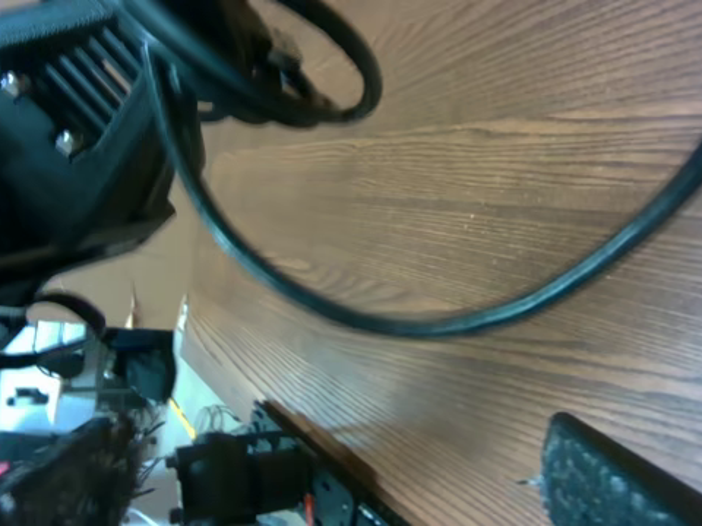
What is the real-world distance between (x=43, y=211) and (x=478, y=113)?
0.377 metres

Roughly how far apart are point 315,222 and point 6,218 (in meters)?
0.502

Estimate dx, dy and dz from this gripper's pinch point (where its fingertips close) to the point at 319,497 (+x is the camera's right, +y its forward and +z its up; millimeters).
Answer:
(-32, 396, -209)

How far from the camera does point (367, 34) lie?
1.908 feet

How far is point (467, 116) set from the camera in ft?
1.425

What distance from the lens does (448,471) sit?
0.401 metres

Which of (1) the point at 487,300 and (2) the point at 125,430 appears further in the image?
(1) the point at 487,300

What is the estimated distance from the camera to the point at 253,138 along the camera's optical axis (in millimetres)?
821

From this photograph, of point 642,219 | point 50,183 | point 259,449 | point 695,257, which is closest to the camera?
point 50,183

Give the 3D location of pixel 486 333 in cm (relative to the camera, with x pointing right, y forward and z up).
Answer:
(11.1, 38.8, -5.8)

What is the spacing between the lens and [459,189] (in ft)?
1.415

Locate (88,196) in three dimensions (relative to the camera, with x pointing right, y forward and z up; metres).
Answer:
(-0.071, 0.128, 0.018)

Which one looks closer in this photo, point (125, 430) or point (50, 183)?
point (125, 430)

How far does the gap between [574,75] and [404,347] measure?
27.4 cm

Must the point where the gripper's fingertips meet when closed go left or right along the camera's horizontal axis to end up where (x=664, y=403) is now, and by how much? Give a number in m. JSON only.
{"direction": "right", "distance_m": 0.187}

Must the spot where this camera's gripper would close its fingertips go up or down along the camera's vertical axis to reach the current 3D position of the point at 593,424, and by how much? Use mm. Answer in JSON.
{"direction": "down", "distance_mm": 72}

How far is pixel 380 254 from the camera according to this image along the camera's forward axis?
1.665 feet

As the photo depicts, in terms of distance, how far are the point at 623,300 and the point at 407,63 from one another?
1.111ft

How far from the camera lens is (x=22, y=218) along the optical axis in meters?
0.126

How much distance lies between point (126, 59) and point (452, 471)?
384 millimetres

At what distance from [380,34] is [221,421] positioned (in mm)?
626

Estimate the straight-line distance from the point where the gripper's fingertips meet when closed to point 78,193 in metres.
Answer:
0.096

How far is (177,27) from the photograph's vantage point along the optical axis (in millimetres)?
96

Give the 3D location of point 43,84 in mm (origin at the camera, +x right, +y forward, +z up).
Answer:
(-85, 129, 50)

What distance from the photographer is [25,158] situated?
0.405 ft

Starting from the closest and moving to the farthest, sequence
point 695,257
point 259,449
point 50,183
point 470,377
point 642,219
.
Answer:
point 50,183 < point 695,257 < point 642,219 < point 470,377 < point 259,449

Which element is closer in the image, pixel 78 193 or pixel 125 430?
pixel 125 430
